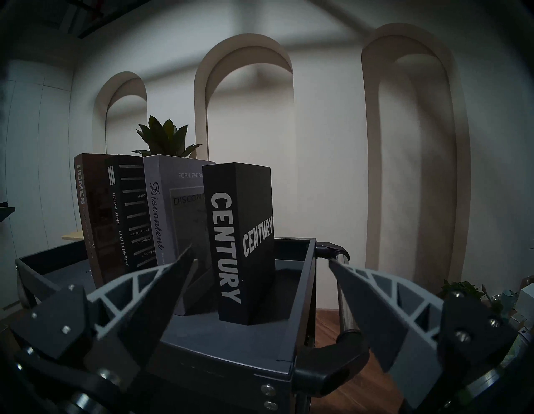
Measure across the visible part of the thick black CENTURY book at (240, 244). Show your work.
Actual span ≈ 21.5 cm
Opposite edges: (235, 162), (246, 324)
Span in pixels = √((246 - 235)² + (324 - 162)²) = 162 px
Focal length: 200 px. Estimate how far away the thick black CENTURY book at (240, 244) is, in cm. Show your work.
Distance from the camera = focal length · actual span / span in pixels = 200 · 21.5 / 162 = 26.5 cm
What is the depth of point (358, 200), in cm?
139.8
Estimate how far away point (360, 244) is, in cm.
142.9
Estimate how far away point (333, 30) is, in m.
1.277
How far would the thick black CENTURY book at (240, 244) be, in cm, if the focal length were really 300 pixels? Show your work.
Distance from the camera = focal length · actual span / span in pixels = 300 · 21.5 / 162 = 39.8 cm
